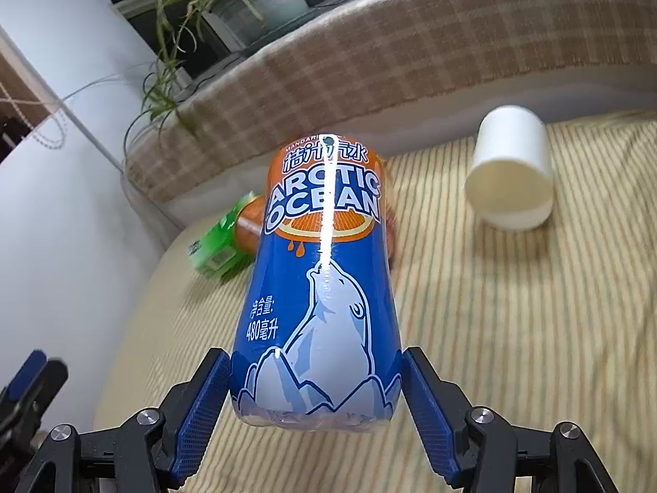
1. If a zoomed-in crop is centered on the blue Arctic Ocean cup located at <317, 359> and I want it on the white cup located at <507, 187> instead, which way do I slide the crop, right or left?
right
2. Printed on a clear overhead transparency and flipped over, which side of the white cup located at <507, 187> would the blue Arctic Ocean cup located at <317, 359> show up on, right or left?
right
